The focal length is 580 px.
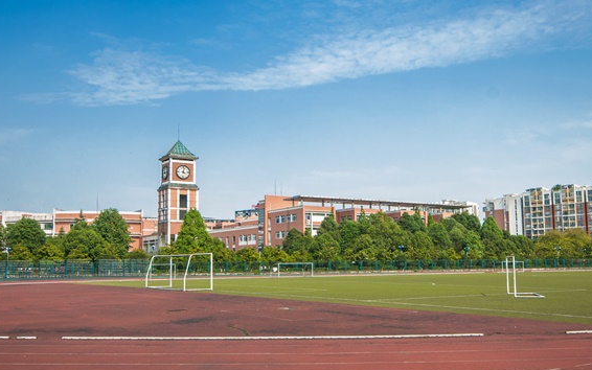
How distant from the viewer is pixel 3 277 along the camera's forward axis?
55044mm

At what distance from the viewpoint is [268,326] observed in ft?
50.3

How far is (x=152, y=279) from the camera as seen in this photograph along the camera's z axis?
2132 inches

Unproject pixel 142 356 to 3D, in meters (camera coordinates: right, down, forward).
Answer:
(-2.83, 3.20, 10.77)

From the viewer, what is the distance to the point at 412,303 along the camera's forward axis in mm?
22285

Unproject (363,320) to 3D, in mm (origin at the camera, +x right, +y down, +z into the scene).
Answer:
(1961, 3938, 16566)

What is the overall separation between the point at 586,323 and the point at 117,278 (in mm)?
51643

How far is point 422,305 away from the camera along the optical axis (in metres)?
21.2

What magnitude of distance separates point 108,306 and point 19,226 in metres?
64.3

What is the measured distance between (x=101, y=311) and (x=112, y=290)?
1644 cm

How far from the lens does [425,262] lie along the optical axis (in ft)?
253

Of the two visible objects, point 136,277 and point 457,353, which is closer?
point 457,353

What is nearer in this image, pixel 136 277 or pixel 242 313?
pixel 242 313

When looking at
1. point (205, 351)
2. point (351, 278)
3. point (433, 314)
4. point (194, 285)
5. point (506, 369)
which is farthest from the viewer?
point (351, 278)

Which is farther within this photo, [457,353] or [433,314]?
[433,314]

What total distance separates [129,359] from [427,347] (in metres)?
5.68

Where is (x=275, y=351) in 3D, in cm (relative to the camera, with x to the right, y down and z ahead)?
(-39, 324, 1114)

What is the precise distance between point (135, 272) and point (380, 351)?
54.6 meters

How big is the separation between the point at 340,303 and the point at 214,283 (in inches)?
920

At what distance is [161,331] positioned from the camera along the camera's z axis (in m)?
14.5

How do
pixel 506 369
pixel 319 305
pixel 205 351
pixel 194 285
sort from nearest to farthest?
pixel 506 369, pixel 205 351, pixel 319 305, pixel 194 285

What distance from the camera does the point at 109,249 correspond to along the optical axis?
6997cm

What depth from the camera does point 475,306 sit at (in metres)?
20.4
